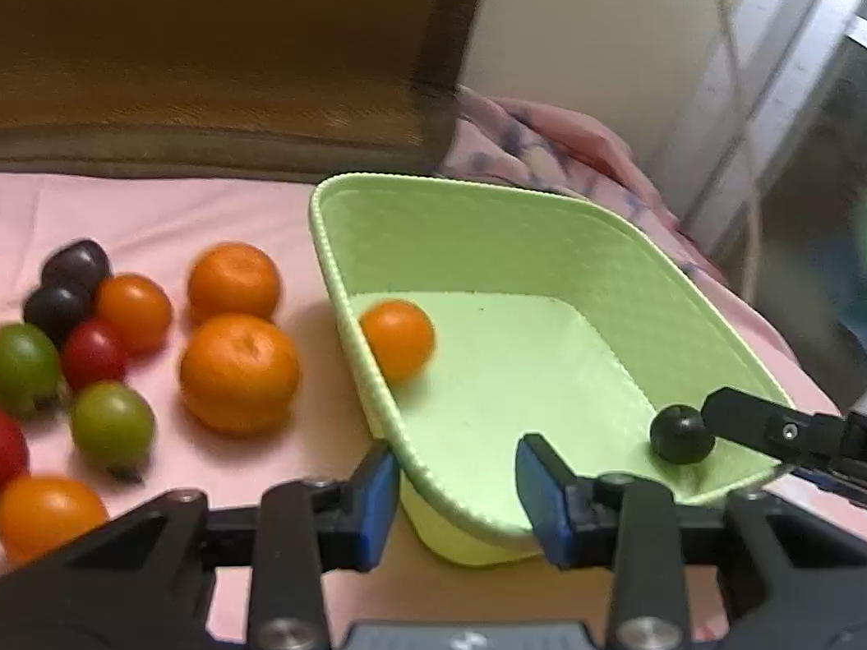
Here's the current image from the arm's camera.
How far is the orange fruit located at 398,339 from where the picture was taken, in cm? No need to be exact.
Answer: 21 cm
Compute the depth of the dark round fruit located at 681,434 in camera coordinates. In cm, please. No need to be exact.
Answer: 23 cm
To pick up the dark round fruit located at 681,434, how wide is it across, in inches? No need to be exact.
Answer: 1 in
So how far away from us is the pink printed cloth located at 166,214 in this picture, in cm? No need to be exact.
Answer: 25 cm
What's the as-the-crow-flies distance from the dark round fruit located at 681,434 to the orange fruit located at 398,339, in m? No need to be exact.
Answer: 0.12 m
